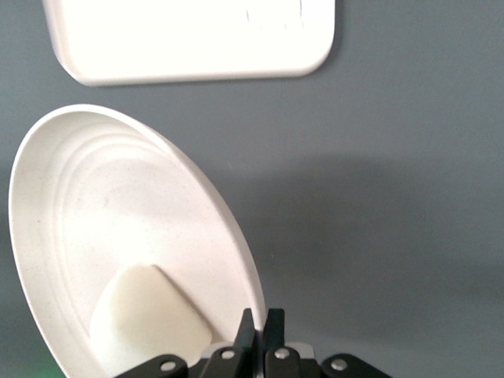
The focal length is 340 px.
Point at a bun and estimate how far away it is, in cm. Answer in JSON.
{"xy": [144, 320], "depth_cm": 17.3}
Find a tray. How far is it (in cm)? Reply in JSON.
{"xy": [189, 40], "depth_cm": 34.1}
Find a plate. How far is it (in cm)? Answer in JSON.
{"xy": [100, 238], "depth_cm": 20.6}
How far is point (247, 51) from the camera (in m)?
0.330
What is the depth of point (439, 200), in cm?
32.8
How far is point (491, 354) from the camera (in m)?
0.363
